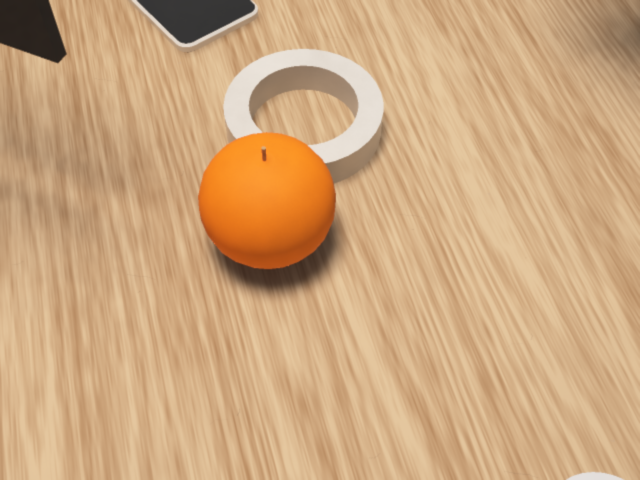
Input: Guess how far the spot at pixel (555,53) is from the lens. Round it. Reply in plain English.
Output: Maybe 62 centimeters.
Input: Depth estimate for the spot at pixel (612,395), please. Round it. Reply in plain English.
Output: Its depth is about 46 centimeters.
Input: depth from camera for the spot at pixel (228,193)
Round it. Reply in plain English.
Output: It's roughly 45 centimeters from the lens.
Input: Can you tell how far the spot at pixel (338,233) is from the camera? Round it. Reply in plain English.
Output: Roughly 52 centimeters from the viewpoint.
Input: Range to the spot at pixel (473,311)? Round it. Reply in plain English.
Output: Depth: 49 centimeters.
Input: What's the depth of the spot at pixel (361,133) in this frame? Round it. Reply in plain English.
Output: It's 54 centimeters away.
